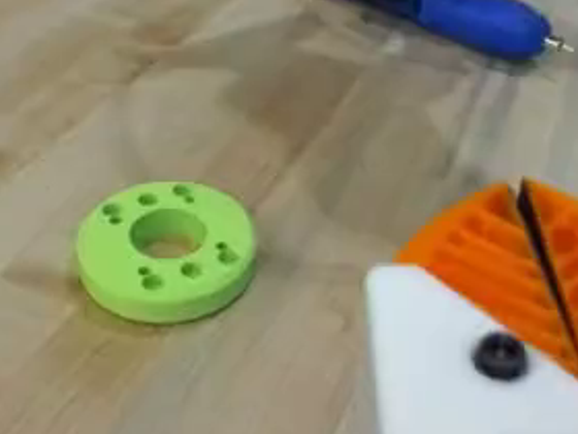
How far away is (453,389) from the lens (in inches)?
4.18

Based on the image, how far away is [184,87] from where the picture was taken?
52.0 centimetres

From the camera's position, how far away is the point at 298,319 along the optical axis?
0.368 m

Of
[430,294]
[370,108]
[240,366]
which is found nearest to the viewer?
[430,294]

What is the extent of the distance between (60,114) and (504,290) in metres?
0.408

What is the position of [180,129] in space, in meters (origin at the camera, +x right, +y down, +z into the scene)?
(-0.069, -0.056, 0.483)

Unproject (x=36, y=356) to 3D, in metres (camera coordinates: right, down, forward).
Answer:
(-0.111, 0.061, 0.343)

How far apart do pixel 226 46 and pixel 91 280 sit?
266 mm

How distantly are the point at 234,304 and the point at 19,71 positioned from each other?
0.259 meters

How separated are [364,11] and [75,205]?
0.325m

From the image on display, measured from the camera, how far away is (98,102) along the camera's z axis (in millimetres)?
499

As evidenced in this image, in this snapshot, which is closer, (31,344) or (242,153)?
(31,344)

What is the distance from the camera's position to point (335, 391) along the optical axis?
13.27 inches

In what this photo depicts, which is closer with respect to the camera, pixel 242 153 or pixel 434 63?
pixel 242 153

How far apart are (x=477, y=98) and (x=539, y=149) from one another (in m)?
0.069

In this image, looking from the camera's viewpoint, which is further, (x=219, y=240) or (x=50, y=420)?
(x=219, y=240)

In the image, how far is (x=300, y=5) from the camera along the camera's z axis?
633 mm

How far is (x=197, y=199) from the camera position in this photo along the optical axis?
40.1cm

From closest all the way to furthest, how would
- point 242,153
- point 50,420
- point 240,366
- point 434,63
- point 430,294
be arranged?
point 430,294 → point 50,420 → point 240,366 → point 242,153 → point 434,63

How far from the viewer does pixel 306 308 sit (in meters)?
0.373

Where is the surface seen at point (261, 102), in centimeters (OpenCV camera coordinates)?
(-1.9, -7.9, 51.3)

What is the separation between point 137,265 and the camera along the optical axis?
36.1cm

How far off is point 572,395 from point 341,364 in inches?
9.76
